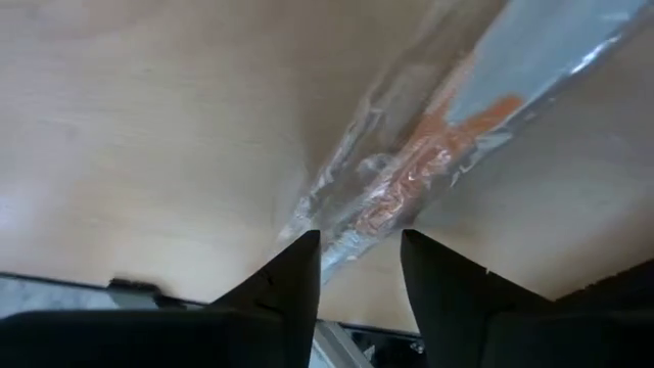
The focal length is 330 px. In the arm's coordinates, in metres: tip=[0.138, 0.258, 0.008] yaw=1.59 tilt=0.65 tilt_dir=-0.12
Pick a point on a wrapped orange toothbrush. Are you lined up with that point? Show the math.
Wrapped orange toothbrush: at (429, 157)
Where the gripper would land, going straight down: (361, 223)
Error right in the picture ≈ 0.015 m
Error up in the picture ≈ 0.034 m
Picture right, in the arm's axes = (cos(yaw), sin(yaw)) = (cos(1.59), sin(1.59)) = (-0.019, 1.000)
Picture up, in the arm's axes = (-sin(yaw), cos(yaw)) = (-1.000, -0.019)
Move = error right × picture right + error up × picture up = 0.015 × (-0.019, 1.000) + 0.034 × (-1.000, -0.019) = (-0.034, 0.014) m
New position = tip + move = (0.138, 0.258) + (-0.034, 0.014) = (0.104, 0.272) m
Distance to move = √((-0.034)² + 0.014²) = 0.037 m
Lined up (within 0.02 m)? 0.037 ≥ 0.02, so no
